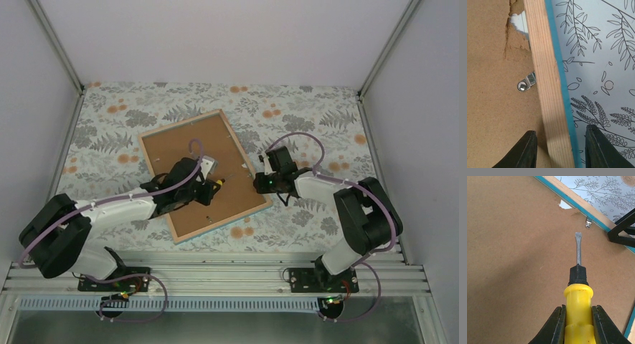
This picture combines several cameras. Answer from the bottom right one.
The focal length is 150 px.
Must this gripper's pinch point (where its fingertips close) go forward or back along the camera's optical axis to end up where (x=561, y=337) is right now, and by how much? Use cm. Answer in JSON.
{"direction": "back", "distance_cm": 3.7}

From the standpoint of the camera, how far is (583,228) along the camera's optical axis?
8.53 inches

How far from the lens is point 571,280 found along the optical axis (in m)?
0.102

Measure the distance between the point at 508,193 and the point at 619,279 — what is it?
19.2 centimetres

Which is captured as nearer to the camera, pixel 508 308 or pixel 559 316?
pixel 559 316

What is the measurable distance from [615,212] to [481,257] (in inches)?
8.49

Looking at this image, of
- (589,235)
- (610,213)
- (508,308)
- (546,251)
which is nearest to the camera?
(508,308)

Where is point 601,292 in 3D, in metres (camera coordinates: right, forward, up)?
(0.066, 0.190, -0.042)

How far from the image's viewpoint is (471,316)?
0.160 meters

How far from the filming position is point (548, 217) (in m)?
0.212

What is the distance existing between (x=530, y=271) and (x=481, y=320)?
0.068 m

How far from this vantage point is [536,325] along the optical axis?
0.547 feet

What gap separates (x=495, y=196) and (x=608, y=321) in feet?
0.672

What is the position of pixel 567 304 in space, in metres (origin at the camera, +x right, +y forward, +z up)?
(0.010, 0.090, -0.027)

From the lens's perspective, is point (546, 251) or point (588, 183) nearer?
point (546, 251)

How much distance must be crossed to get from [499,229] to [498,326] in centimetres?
10.9

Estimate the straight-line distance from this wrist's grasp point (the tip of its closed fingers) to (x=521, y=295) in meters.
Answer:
0.094

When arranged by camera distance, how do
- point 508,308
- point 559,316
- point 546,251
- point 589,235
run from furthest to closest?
point 589,235 > point 546,251 > point 508,308 > point 559,316

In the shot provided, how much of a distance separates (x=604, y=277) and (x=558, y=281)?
64mm

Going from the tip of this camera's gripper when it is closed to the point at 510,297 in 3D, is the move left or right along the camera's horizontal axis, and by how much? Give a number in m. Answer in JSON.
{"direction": "left", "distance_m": 0.060}

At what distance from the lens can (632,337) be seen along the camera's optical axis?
17.4 centimetres

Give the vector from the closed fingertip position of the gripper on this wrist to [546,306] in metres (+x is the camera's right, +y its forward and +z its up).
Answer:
(-0.022, 0.080, -0.018)

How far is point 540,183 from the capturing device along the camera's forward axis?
230mm

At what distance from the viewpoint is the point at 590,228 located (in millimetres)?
220

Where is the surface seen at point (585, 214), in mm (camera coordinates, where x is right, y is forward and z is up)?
(52, 224, 69)

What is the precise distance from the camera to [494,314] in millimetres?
164

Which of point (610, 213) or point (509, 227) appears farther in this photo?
point (610, 213)
